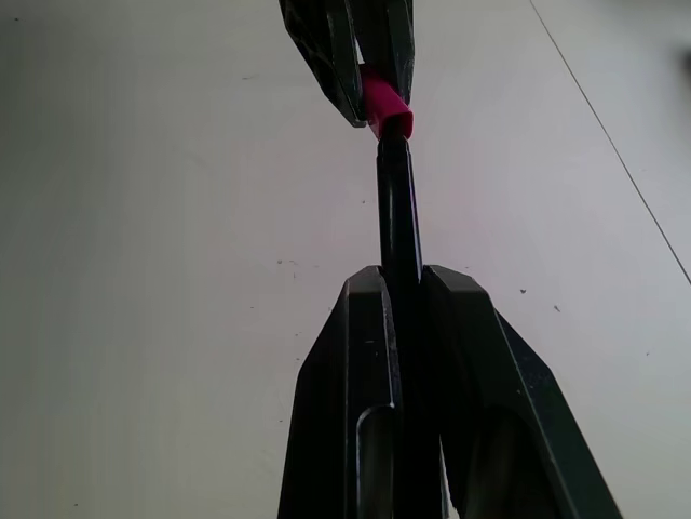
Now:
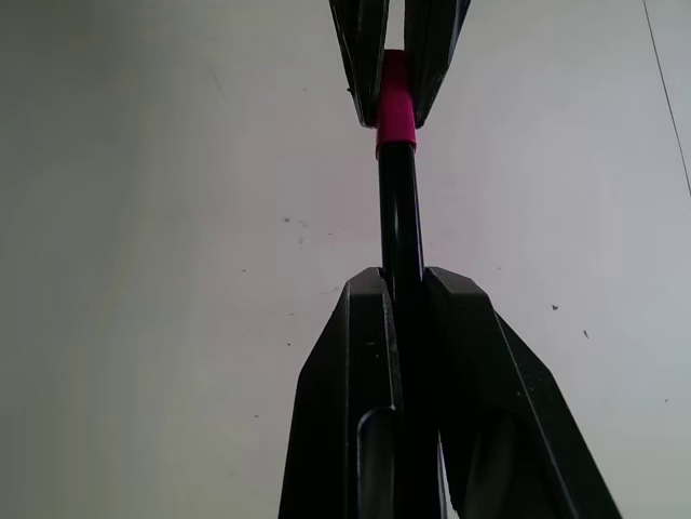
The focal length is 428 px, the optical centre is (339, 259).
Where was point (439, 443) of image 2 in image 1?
on the gripper
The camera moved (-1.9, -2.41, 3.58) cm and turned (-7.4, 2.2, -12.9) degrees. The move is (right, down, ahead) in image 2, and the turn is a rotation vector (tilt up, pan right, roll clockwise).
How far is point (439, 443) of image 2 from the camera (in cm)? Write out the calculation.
Match in image 1: it moves with the camera, so can't triangulate
Depth by eye ≈ 7.2 cm
